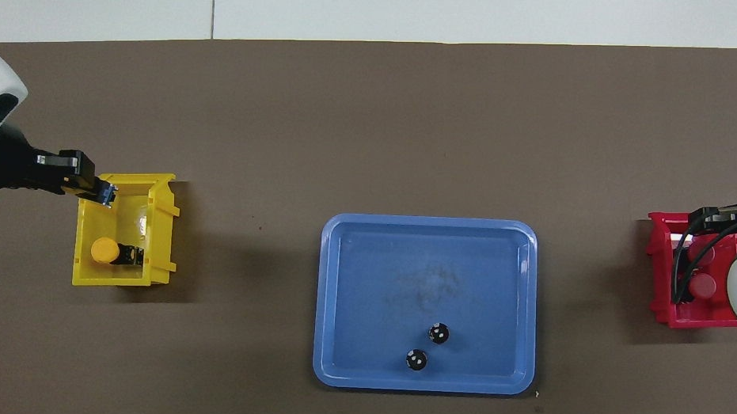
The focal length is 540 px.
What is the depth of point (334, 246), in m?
0.847
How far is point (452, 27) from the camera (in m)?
0.909
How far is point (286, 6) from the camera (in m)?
0.913
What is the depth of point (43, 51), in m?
0.908
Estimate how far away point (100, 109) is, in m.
0.886
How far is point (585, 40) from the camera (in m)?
0.908
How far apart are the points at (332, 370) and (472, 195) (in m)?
0.353
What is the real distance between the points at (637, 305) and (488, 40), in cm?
49.7
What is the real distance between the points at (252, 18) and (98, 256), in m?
0.458
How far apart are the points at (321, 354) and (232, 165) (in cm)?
34.2
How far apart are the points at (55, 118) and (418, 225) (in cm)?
62.4
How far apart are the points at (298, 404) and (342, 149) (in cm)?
41.0
